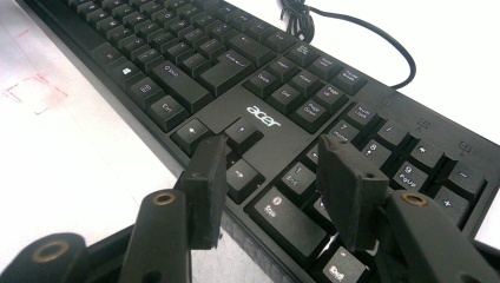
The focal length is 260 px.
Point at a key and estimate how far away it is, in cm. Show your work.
Position in the image: (275, 214)
Endpoints: (259, 201), (317, 251)
Size in pixels = √((317 − 259)² + (251 − 201)²) = 77 px
Physical size ≈ 3.2 cm
Depth = focal length × physical size ÷ size in pixels = 260 × 3.2 ÷ 77 = 10.8 cm
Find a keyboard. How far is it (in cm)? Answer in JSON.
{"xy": [209, 73], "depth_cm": 16.7}
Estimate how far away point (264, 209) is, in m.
0.116
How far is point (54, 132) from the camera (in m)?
0.166
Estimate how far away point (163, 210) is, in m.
0.065
